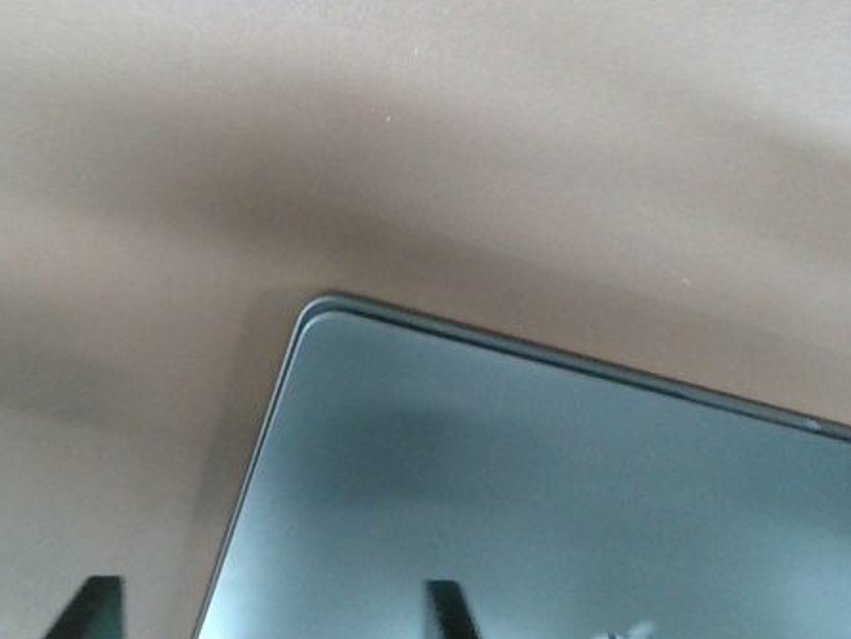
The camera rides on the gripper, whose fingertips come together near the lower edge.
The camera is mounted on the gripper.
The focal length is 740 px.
Input: How far would my fingertips travel in a straight line to get to the laptop at 727,542 in metres? Round it. Tell me briefly.
Output: 0.19 metres, roughly.
